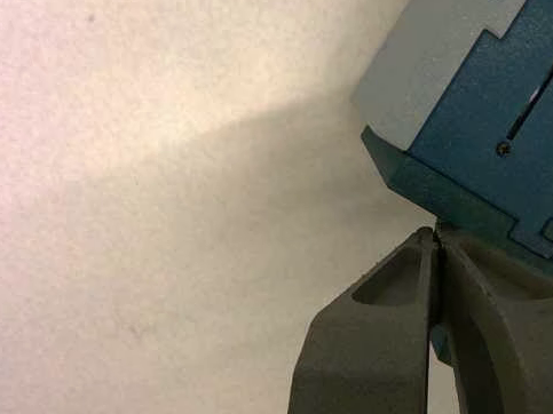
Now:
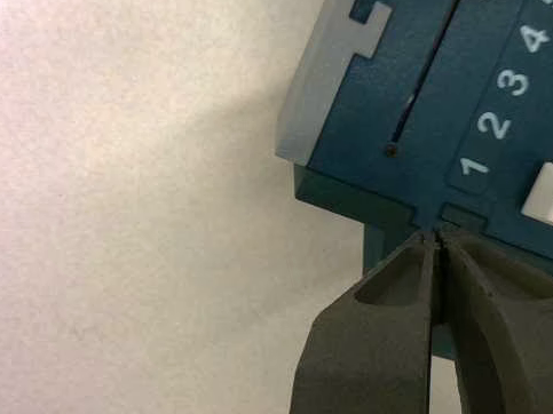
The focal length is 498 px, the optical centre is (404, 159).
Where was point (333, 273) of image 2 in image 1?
hidden
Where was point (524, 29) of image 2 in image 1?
out of view
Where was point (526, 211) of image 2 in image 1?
out of view
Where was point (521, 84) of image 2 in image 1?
out of view
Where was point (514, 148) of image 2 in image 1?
out of view
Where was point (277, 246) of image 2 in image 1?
[321, 239]
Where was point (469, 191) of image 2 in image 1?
out of view
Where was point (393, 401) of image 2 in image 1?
on the gripper
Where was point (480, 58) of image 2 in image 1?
out of view
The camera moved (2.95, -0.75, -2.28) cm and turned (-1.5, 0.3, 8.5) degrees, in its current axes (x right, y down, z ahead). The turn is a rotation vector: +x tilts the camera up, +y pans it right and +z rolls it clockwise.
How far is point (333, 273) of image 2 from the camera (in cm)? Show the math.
Same point in image 1: hidden, so can't triangulate
Depth ≈ 25.4 cm
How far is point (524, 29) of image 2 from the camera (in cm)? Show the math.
Same point in image 1: out of view, so can't triangulate
Depth ≈ 16.0 cm
